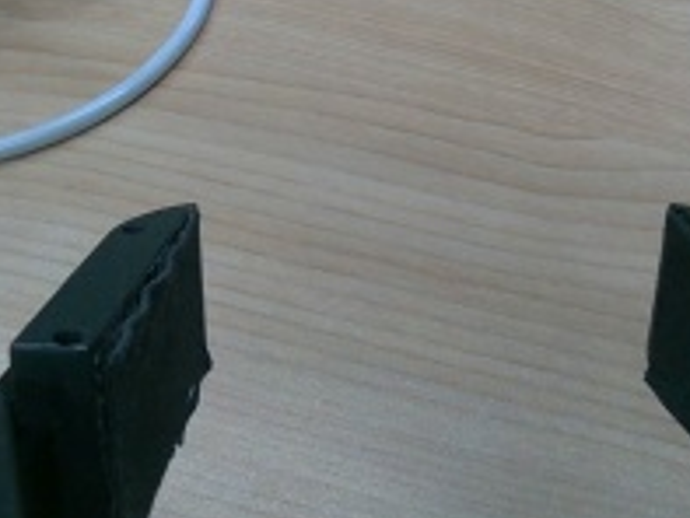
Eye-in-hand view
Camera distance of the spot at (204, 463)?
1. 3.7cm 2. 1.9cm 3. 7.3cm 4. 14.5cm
4. 14.5cm
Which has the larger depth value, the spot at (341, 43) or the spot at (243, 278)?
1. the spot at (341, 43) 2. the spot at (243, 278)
1. the spot at (341, 43)
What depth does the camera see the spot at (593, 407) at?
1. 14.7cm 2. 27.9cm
1. 14.7cm
